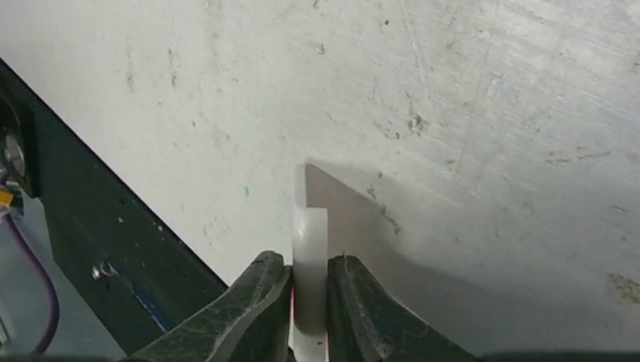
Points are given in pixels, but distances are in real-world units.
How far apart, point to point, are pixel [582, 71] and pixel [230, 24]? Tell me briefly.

roughly 10.5 cm

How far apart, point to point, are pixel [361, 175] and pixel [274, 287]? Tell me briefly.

roughly 4.2 cm

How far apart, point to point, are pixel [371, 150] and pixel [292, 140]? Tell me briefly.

roughly 3.1 cm

